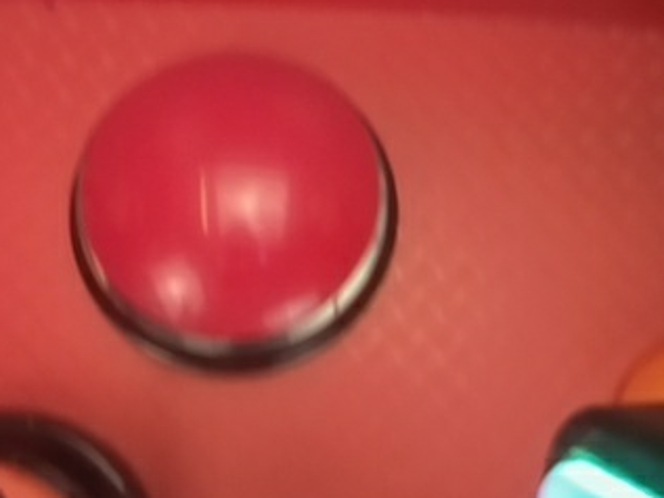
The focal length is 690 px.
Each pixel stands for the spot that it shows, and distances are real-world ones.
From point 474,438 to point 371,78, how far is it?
0.11m

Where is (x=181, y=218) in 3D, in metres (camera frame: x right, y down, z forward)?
(-0.034, -0.007, 0.156)

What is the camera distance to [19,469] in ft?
0.50

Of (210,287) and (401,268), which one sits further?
(401,268)

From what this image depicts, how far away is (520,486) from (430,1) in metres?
0.14

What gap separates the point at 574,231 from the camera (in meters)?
0.20

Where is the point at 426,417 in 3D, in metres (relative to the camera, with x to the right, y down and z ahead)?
(0.026, 0.046, 0.189)

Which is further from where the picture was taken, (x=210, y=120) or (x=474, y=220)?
(x=474, y=220)

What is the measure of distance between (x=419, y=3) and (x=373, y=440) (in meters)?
0.13

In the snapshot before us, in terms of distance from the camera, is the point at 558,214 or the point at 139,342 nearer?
the point at 139,342

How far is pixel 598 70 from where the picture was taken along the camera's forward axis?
21.0 centimetres

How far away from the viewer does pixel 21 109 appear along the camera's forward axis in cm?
19.0

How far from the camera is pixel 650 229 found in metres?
0.20

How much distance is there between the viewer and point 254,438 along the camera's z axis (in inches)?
7.24

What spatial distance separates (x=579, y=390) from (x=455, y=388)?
0.04 metres

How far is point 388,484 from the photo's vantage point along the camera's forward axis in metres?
0.19

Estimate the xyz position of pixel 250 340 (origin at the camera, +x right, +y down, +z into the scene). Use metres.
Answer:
(-0.019, 0.021, 0.160)

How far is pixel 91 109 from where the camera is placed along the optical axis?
0.19m

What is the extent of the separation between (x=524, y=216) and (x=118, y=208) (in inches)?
4.45

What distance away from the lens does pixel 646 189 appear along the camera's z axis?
20.6 centimetres

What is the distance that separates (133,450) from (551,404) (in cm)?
11.6
